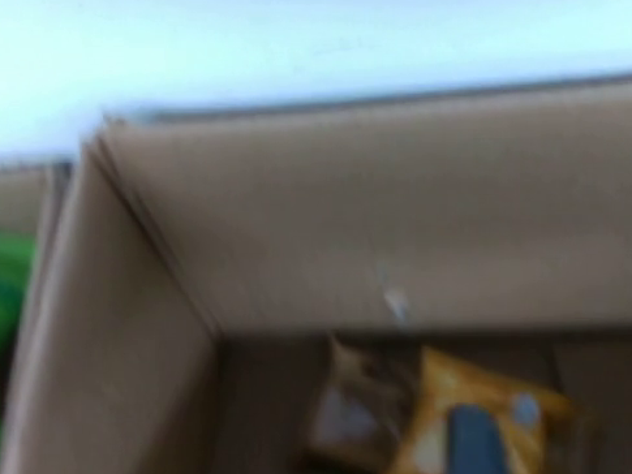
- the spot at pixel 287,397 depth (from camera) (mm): 404
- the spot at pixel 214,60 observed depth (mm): 268
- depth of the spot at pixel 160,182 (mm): 292
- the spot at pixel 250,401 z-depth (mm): 406
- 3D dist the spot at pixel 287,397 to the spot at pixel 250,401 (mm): 19
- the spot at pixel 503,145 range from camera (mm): 277
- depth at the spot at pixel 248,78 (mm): 276
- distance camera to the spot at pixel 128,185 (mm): 295
